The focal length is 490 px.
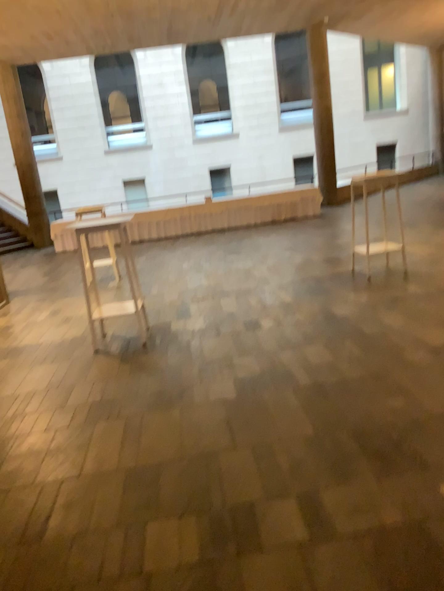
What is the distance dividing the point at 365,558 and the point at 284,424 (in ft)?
3.45

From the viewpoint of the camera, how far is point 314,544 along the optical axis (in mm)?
1982

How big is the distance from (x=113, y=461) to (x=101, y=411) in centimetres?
69

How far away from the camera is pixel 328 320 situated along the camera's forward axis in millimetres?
4574

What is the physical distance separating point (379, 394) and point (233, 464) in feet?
3.60

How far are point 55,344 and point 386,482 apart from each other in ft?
11.9

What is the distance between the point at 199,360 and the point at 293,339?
843 millimetres

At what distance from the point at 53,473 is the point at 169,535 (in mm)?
906

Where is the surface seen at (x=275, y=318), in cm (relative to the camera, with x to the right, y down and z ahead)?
(53, 29, 484)

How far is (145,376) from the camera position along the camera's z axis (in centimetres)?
390

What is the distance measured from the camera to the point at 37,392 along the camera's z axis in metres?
3.84

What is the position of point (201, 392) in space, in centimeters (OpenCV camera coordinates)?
(-14, 74, 348)

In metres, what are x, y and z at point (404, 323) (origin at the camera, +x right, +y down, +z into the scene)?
(1.60, 0.30, 4.26)

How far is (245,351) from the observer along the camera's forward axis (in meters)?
4.13

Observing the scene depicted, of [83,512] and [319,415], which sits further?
[319,415]

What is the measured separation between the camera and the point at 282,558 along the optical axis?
1.94 m

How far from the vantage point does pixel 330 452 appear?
2.58m

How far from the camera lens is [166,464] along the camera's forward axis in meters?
2.67

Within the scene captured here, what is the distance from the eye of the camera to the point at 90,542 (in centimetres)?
216
